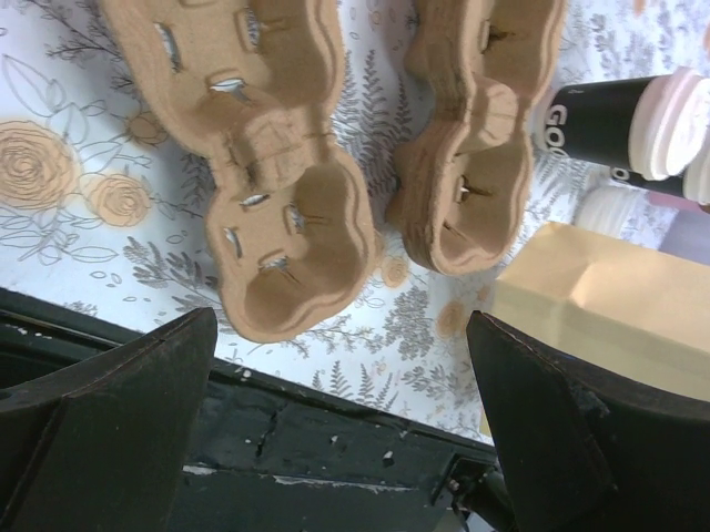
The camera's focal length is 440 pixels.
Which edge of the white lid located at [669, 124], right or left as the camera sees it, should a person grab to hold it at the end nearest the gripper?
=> Left
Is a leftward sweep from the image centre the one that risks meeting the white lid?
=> No
